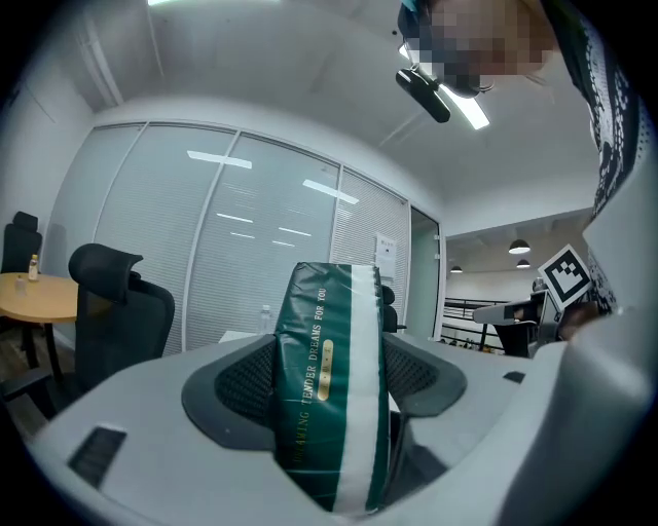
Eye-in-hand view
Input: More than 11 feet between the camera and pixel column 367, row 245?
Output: Nope
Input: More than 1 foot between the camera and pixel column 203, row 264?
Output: Yep
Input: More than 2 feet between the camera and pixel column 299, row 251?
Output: Yep
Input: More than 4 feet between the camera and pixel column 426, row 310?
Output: Yep
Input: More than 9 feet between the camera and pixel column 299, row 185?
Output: Nope
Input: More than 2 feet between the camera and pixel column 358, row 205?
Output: Yep
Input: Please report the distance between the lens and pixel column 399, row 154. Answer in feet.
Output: Somewhere near 6.6 feet.
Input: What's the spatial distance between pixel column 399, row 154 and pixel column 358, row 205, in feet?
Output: I get 4.7 feet.
